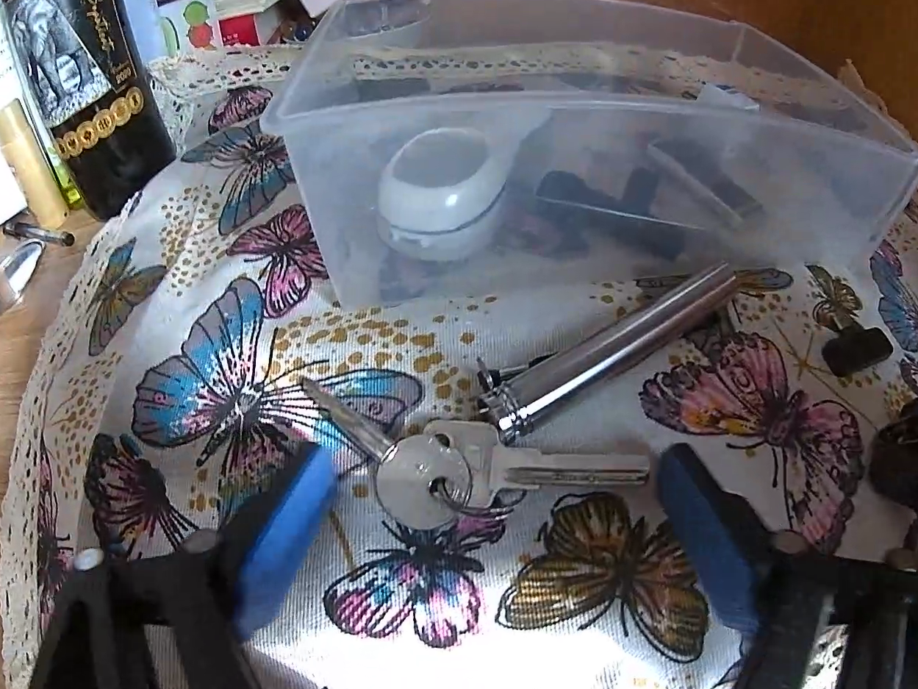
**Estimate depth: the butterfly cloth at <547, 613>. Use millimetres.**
Around 92 millimetres.

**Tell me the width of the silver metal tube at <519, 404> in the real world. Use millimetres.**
Around 14 millimetres.

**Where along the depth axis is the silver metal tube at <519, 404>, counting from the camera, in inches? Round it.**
Around 5 inches.

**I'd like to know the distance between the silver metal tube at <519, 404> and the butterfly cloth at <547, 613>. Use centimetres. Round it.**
Around 6 centimetres.

